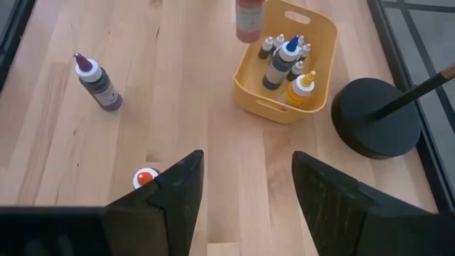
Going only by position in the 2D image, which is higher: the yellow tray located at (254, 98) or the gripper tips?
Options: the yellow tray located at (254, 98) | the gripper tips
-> the yellow tray located at (254, 98)
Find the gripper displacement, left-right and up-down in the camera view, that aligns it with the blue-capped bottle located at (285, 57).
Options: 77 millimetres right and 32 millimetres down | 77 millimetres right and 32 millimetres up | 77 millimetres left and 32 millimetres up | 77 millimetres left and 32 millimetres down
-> 77 millimetres right and 32 millimetres up
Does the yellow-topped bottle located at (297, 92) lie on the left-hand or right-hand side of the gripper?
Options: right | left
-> right
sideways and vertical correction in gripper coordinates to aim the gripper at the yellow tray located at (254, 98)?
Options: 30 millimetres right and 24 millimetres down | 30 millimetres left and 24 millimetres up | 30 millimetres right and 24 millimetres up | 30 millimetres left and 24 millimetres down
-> 30 millimetres right and 24 millimetres down
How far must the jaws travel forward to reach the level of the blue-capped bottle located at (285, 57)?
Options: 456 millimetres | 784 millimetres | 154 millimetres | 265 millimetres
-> 265 millimetres
